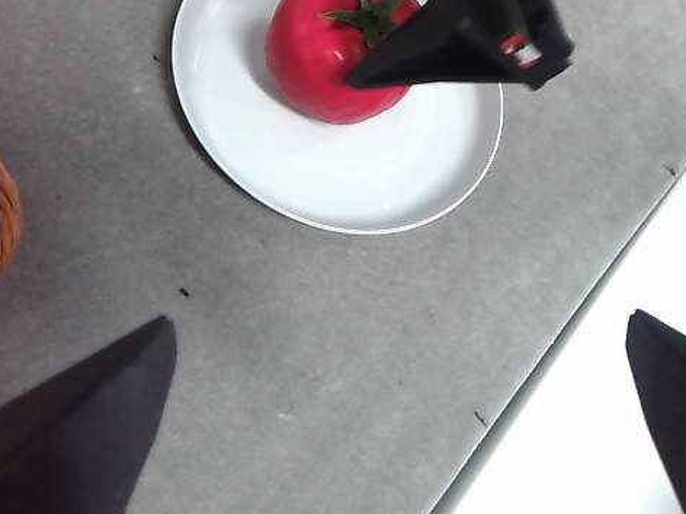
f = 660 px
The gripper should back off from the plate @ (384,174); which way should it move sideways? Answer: right
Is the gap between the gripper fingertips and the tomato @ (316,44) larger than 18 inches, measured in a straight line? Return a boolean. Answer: False
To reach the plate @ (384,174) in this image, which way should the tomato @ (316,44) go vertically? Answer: down
